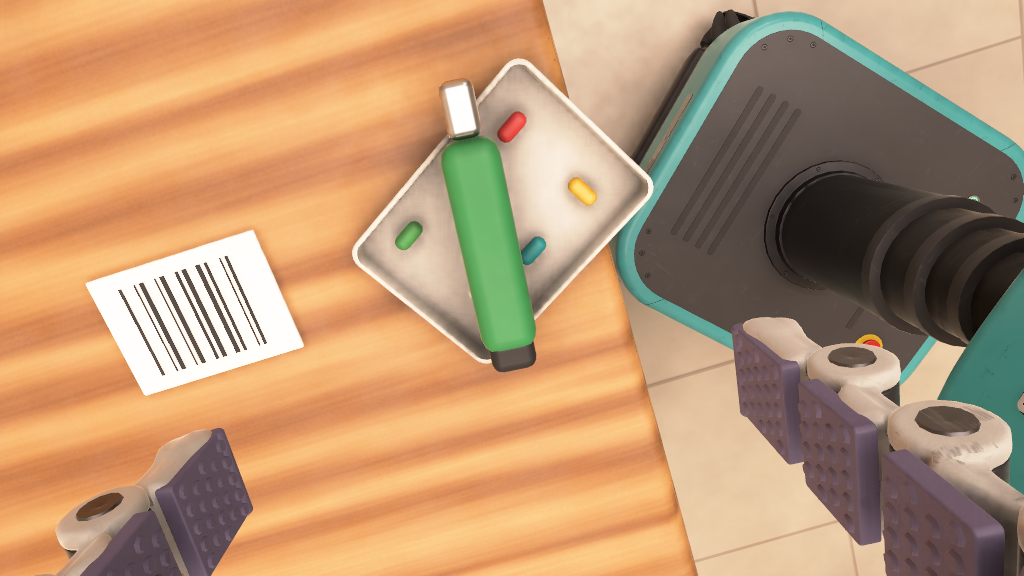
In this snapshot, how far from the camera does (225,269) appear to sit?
15.21 inches

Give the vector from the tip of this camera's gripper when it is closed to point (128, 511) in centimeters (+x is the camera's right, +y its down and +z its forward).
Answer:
(-6.4, 1.1, -3.1)

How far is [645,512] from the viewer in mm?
453

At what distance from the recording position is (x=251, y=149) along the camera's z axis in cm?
37.1

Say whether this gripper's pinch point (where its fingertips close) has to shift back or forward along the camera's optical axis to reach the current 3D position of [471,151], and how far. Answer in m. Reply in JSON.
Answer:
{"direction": "forward", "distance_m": 0.176}

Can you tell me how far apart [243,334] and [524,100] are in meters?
0.23

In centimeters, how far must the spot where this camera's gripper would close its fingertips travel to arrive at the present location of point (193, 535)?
6.4

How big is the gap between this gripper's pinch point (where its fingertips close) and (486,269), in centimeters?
19.7

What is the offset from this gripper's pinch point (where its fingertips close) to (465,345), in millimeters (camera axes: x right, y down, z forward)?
(-22, 5, 240)

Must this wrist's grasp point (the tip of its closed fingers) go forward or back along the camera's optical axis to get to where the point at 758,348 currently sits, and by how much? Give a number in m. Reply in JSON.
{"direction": "back", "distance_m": 0.018}

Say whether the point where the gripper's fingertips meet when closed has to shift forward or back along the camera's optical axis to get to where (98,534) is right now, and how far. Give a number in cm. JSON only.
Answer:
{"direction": "back", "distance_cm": 3.5}

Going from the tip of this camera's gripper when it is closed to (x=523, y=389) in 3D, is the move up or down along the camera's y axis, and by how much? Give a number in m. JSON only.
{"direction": "down", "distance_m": 0.037}

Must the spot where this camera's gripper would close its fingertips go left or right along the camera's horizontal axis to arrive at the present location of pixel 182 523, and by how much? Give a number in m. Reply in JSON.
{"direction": "left", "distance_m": 0.058}

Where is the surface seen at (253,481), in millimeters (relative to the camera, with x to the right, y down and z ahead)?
(-177, 132, 433)

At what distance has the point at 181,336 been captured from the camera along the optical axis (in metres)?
0.40

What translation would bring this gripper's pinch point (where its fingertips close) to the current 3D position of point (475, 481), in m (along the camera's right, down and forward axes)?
(-0.019, 0.104, 0.294)

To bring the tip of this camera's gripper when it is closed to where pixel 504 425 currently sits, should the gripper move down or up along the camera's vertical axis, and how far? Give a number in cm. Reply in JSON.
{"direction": "down", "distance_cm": 6.3}

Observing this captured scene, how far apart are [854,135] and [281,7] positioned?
0.85 metres

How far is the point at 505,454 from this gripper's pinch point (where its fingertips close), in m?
0.30

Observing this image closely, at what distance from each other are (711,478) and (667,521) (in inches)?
38.67
